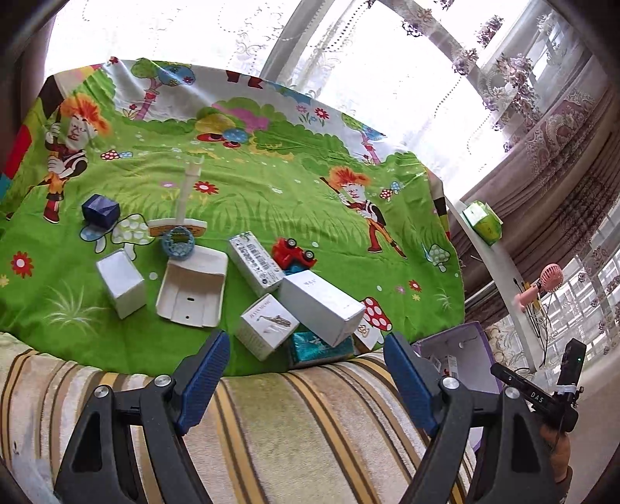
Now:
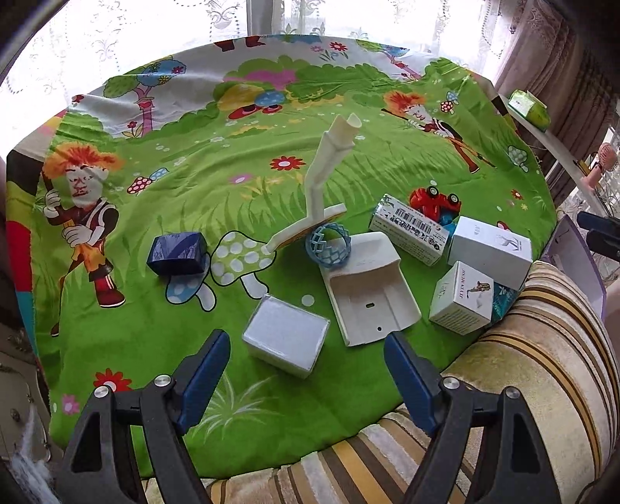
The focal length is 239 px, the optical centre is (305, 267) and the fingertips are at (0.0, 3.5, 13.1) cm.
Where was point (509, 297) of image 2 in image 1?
[323, 350]
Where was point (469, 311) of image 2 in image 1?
[255, 332]
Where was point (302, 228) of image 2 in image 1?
[165, 223]
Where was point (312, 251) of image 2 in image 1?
[164, 241]
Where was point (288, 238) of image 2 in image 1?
[155, 226]
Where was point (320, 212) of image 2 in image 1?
[181, 219]
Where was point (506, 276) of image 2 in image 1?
[322, 328]
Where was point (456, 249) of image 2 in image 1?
[283, 291]
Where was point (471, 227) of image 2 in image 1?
[306, 279]
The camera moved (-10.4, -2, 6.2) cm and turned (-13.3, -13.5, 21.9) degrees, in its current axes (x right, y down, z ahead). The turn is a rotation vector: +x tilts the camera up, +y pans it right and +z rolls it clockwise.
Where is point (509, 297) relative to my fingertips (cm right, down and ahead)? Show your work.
Match in image 1: (323, 350)
Lens distortion: too large to triangulate
Depth ≈ 16.3 cm
Right of the camera ≈ 19.2 cm
Down from the camera ≈ 2.8 cm
From the fingertips = (right, down, depth) - fingertips = (19.2, 2.8, 16.3) - (0.0, 3.5, 13.1) = (19.2, -0.7, 3.2) cm
Between the fingers? no
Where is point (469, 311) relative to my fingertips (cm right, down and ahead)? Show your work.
Match in image 1: (255, 332)
Lens distortion: too large to triangulate
Depth ≈ 14.5 cm
Right of the camera ≈ 12.2 cm
Down from the camera ≈ 3.2 cm
From the fingertips = (right, down, depth) - fingertips = (12.2, 3.2, 14.5) - (0.0, 3.5, 13.1) = (12.2, -0.3, 1.4) cm
Between the fingers? no
